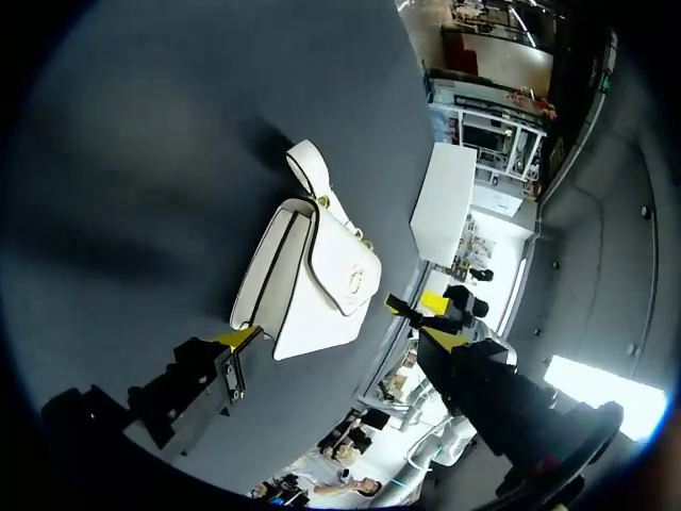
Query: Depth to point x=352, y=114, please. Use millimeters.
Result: 248 millimeters
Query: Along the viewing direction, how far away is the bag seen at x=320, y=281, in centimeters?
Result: 19.7 centimeters
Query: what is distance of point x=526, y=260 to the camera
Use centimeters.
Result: 400.9 centimeters
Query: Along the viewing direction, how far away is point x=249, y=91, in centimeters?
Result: 13.2 centimeters
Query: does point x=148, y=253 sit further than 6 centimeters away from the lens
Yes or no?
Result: Yes
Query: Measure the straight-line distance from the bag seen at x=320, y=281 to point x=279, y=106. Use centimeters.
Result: 16.0 centimeters
